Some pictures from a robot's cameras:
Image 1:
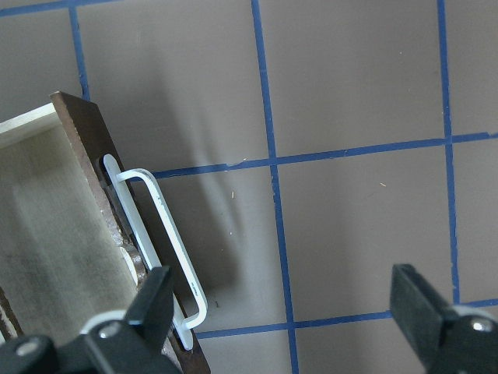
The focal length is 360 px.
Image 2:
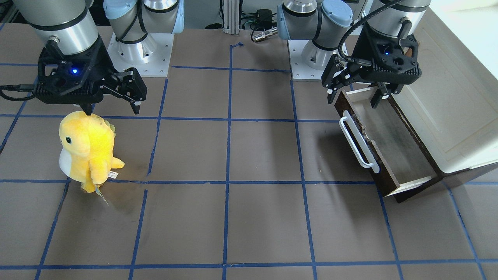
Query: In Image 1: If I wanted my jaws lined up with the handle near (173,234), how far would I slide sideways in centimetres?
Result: 9.3 cm left.
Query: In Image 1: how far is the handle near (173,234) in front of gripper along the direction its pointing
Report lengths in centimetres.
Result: 17.7 cm.
